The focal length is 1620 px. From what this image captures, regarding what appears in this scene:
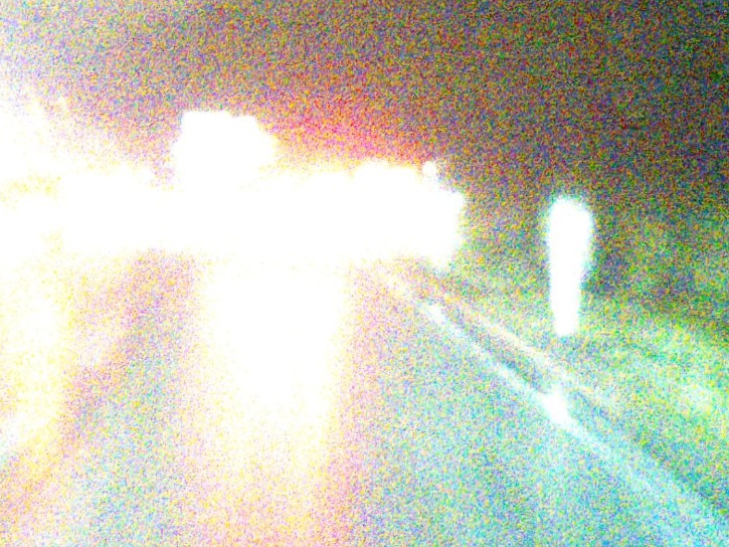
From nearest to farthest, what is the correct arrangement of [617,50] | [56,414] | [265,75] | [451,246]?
1. [56,414]
2. [451,246]
3. [617,50]
4. [265,75]

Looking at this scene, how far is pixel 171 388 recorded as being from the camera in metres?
11.5

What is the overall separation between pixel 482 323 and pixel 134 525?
10222 mm

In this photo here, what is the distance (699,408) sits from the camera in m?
10.6

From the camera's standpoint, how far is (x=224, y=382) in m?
11.7

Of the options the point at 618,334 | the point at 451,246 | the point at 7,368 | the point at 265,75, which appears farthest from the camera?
the point at 265,75

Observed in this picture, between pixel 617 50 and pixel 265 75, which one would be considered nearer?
pixel 617 50

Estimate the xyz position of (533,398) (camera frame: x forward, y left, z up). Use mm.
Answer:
(11404, -1178, -830)

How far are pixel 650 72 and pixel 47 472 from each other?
27.3 metres

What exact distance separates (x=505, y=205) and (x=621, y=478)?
32.7 metres

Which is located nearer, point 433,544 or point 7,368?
point 433,544

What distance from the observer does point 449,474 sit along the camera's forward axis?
861 cm

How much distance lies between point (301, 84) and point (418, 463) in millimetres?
66691

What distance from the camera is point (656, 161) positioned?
32.2 meters

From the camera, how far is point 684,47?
42188 millimetres

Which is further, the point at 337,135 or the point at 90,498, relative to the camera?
the point at 337,135

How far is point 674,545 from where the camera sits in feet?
23.1

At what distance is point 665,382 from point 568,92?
28.7m

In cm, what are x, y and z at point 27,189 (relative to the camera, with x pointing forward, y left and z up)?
(2274, 473, 113)

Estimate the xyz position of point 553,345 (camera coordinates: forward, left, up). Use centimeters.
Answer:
(1433, -166, -60)

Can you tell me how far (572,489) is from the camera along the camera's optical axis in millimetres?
8203

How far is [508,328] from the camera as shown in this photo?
16.2 meters

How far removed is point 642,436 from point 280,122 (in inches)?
2577
